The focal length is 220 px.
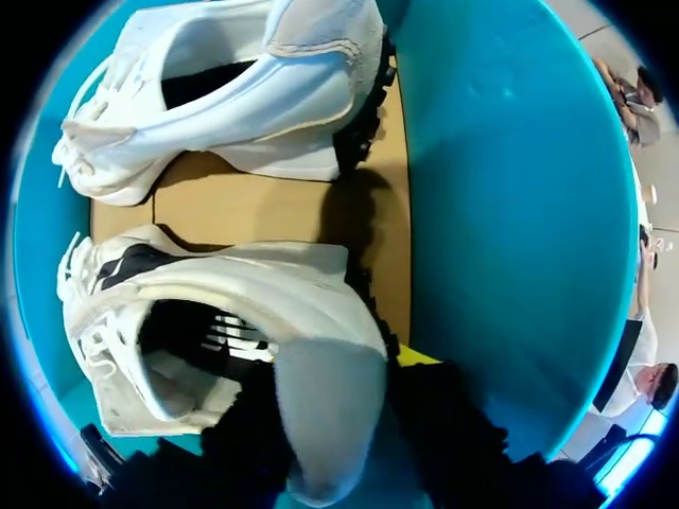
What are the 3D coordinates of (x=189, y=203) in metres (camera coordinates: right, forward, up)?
(-0.124, 0.131, 0.044)

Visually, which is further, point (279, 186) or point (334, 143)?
point (279, 186)

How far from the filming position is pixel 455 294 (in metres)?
0.097

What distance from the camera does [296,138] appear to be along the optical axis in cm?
8.8

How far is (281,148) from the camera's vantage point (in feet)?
0.319

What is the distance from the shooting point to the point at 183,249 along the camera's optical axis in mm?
128

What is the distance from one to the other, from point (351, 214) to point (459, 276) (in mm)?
79

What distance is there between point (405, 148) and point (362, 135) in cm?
4.3

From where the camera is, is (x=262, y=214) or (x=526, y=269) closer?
(x=526, y=269)

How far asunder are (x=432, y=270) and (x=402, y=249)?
3.3cm

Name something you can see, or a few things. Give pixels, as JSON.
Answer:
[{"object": "shoe", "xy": [213, 308]}]

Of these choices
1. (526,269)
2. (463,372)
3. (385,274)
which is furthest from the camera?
(385,274)

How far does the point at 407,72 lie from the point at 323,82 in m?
0.109

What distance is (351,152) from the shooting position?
0.119 meters

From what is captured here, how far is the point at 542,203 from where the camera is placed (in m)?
0.043

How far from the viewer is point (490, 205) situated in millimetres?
68

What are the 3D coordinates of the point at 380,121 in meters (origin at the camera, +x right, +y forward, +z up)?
(0.019, 0.136, 0.099)

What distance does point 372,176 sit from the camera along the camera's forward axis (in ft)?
0.462
